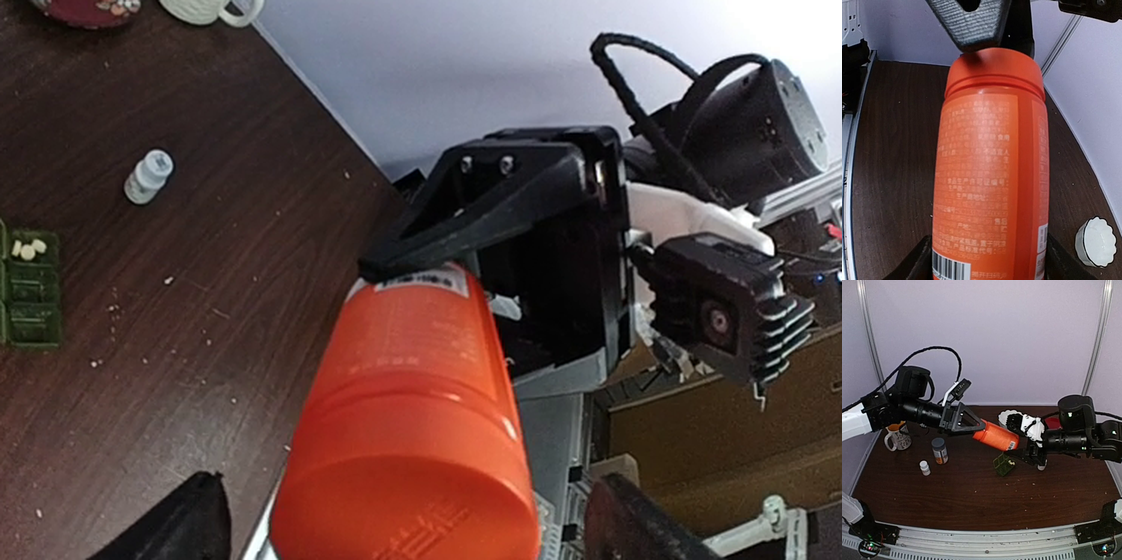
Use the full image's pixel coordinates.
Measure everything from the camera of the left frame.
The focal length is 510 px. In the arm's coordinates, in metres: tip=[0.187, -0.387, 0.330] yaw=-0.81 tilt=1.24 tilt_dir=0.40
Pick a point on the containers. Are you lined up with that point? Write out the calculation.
Containers: at (23, 298)
Where the gripper would land, going straight down: (408, 506)
Offset right in the image ≈ -0.085 m
Offset up in the image ≈ 0.136 m
Image right, in the arm's axes = (cos(yaw), sin(yaw)) = (cos(-0.81), sin(-0.81)) = (0.689, -0.724)
Image up, in the arm's axes = (-sin(yaw), cos(yaw)) = (0.724, 0.689)
Move = offset right * image right + offset up * image up = -0.085 * (0.689, -0.724) + 0.136 * (0.724, 0.689) = (0.040, 0.155) m
Target = tip + move = (0.187, -0.387) + (0.040, 0.155) = (0.227, -0.232) m
Distance to move = sqrt(0.040^2 + 0.155^2) = 0.160 m
Lined up (within 0.02 m)? 0.160 >= 0.02, so no
